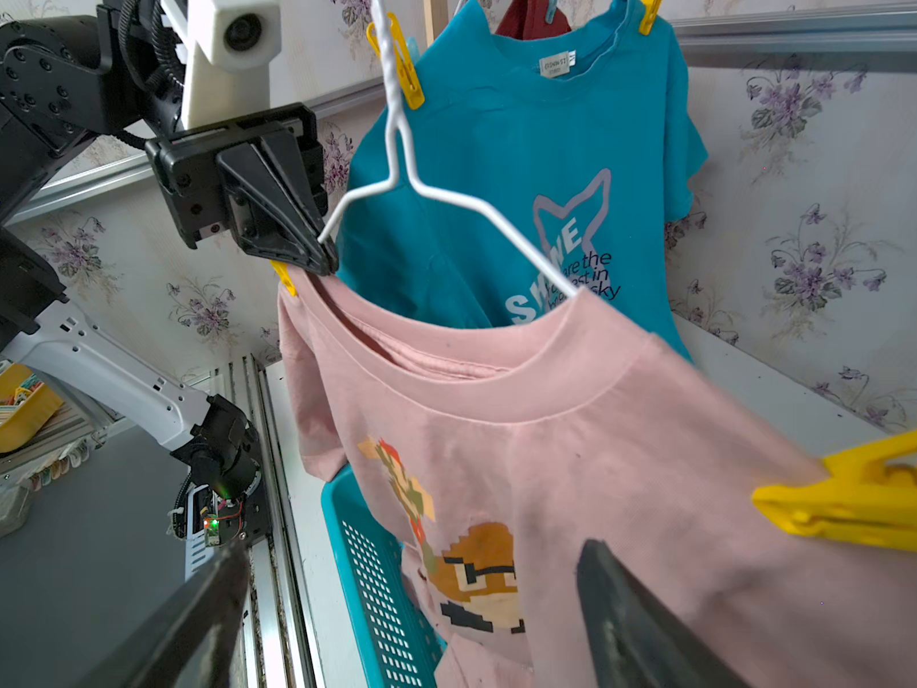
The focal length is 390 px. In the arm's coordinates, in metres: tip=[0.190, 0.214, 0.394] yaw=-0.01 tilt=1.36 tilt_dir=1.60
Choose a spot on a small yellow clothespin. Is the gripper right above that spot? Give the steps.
Small yellow clothespin: at (286, 277)
Spot straight below the gripper: below the picture
Error right in the picture ~ -0.090 m
Error up in the picture ~ 0.190 m
Picture right, in the arm's axes = (cos(yaw), sin(yaw)) = (cos(-0.01), sin(-0.01)) = (1.000, -0.010)
Picture up, in the arm's axes = (-sin(yaw), cos(yaw)) = (0.010, 1.000)
Move = error right * picture right + error up * picture up = -0.090 * (1.000, -0.010) + 0.190 * (0.010, 1.000) = (-0.088, 0.191) m
New position = tip + move = (0.190, 0.214) + (-0.088, 0.191) = (0.102, 0.405) m
Length of the move = sqrt((-0.088)**2 + 0.191**2) = 0.210 m
Lined up (within 0.02 m)? 0.210 >= 0.02, so no
